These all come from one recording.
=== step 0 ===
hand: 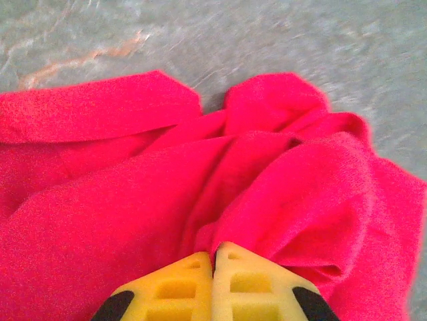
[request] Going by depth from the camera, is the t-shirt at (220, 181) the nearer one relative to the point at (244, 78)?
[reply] yes
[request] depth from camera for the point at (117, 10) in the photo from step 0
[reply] Close to 16.3 cm.
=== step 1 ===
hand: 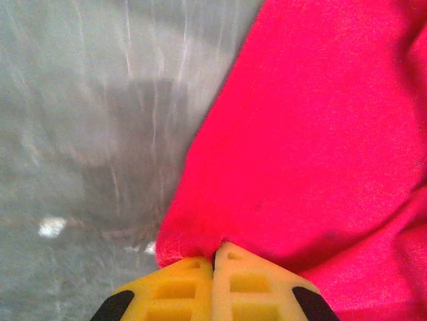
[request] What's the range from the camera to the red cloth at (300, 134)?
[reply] Approximately 11.4 cm.
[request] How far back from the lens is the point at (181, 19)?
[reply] It's about 9.8 cm away.
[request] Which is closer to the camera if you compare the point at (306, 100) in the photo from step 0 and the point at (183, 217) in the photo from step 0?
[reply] Should be the point at (183, 217) in the photo from step 0.
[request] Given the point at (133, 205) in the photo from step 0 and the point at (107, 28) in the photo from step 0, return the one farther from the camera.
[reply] The point at (107, 28) in the photo from step 0, I'd say.
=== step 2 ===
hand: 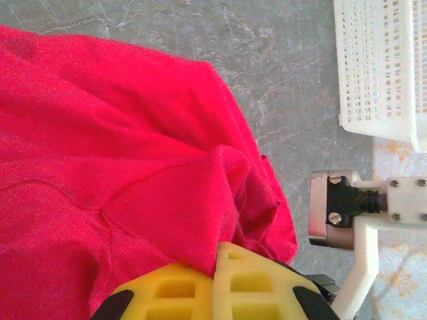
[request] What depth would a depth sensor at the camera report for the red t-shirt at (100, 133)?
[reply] 15.5 cm from the camera.
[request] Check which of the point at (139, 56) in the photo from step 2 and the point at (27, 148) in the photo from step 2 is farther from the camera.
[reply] The farther one is the point at (139, 56) in the photo from step 2.
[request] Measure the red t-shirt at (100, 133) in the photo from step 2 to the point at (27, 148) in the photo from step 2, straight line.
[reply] Around 3.9 cm, point to point.
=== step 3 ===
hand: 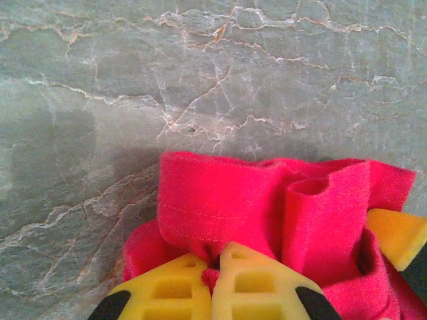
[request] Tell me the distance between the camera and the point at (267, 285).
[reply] I'd say 7.0 cm.
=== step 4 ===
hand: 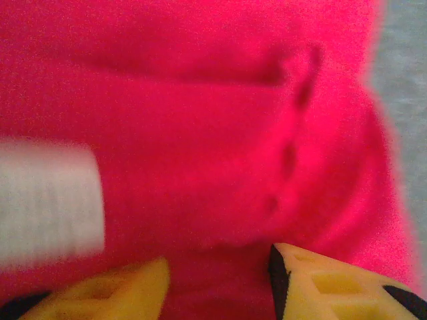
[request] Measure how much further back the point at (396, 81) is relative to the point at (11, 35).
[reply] Something like 9.5 cm.
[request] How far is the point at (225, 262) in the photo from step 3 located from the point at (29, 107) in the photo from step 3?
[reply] About 8.9 cm, straight-line.
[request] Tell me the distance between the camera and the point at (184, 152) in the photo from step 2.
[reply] Roughly 17.0 cm from the viewpoint.
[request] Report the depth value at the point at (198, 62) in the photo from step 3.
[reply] The camera is 12.8 cm from the point at (198, 62) in the photo from step 3.
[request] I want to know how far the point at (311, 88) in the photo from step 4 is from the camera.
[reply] It's 11.3 cm away.
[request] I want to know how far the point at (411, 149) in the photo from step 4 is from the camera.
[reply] The camera is 19.2 cm from the point at (411, 149) in the photo from step 4.
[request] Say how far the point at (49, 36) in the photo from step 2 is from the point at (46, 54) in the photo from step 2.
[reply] Around 1.2 cm.
